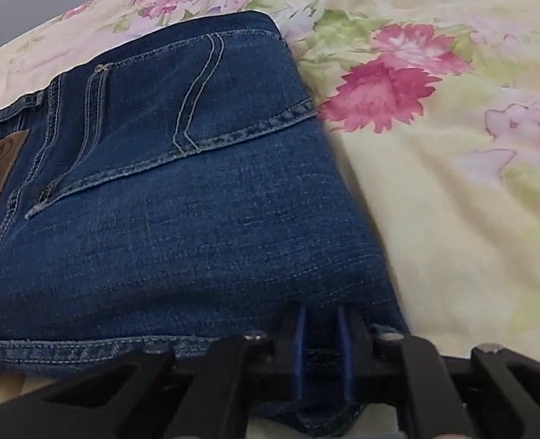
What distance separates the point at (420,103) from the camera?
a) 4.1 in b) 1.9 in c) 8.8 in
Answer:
c
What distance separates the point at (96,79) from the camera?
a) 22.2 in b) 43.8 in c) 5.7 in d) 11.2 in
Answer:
d
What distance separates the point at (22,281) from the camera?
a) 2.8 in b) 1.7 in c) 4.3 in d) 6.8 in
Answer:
d
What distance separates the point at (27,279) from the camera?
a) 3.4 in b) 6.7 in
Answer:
b
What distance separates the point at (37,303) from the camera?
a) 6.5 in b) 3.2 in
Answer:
a
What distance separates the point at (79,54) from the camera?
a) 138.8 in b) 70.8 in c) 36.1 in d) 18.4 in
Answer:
d
